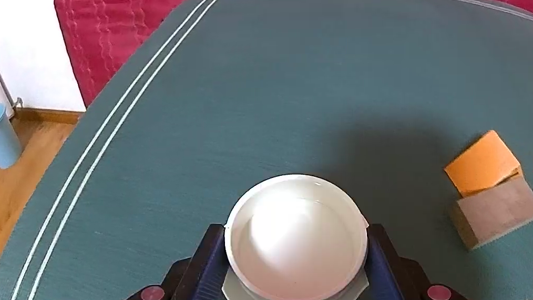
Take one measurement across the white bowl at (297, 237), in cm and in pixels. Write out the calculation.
Real size ≈ 4.9 cm
Edges: (225, 244), (366, 237)
Apparent size = sqrt((366 - 225)^2 + (244 - 237)^2) = 141 px
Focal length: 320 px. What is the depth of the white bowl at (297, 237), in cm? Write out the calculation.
Depth = focal length * real size / apparent size = 320 * 4.9 / 141 = 11.1 cm
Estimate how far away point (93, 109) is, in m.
0.229
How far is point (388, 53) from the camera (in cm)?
28.8
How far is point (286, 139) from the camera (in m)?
0.208
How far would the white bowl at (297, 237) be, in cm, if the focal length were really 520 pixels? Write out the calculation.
Depth = focal length * real size / apparent size = 520 * 4.9 / 141 = 18.1 cm
